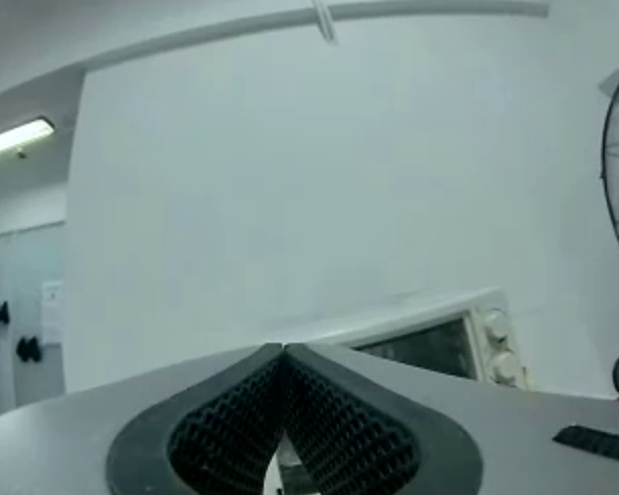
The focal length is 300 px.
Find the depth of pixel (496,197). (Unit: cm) That's 90.6cm.
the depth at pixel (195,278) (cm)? The camera is 81.7cm from pixel (195,278).
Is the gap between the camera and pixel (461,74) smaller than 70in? yes
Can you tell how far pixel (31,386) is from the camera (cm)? Approximately 220.5cm.
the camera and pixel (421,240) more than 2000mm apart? no
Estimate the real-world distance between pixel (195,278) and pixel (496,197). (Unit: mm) Estimated: 941mm.
